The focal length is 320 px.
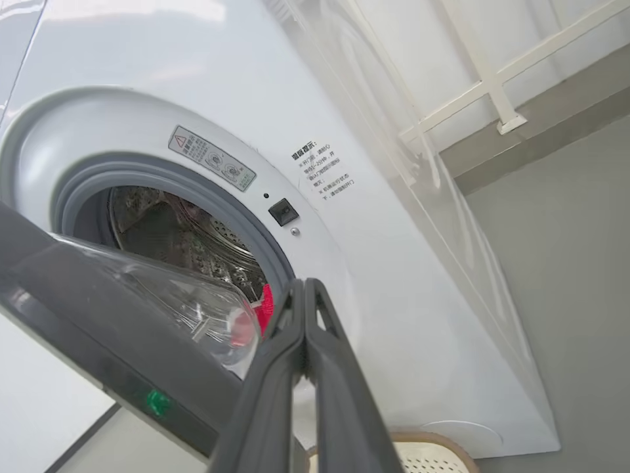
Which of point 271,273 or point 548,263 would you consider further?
point 548,263

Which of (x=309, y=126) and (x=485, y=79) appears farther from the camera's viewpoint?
(x=485, y=79)

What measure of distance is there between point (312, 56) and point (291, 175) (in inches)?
3.39

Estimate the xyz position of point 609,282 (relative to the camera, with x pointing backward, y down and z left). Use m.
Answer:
(-0.563, 0.079, -0.507)

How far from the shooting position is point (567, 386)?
470 millimetres

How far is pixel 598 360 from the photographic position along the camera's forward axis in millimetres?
475

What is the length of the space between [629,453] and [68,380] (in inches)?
82.56

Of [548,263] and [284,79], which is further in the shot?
[548,263]

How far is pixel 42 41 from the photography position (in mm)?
249

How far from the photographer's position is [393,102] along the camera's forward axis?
1.575ft

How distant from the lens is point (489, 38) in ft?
3.463

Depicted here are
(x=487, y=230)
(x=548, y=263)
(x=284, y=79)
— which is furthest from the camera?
(x=487, y=230)

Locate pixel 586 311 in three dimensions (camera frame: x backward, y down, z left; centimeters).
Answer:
(-54.7, 12.6, -45.5)

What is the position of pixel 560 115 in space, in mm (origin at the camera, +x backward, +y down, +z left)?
(-950, -336, -684)

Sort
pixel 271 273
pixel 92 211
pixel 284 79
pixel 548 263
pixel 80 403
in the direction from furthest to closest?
pixel 80 403, pixel 548 263, pixel 92 211, pixel 271 273, pixel 284 79

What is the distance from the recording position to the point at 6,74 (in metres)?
0.271

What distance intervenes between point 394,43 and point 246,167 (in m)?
1.047

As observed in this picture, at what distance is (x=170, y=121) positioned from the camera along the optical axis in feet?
0.928

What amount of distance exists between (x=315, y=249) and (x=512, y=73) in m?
1.033

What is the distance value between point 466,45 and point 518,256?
649 millimetres

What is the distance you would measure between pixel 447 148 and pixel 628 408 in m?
1.020

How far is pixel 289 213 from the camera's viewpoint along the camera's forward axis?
30.8 centimetres

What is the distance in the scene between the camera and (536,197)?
862mm
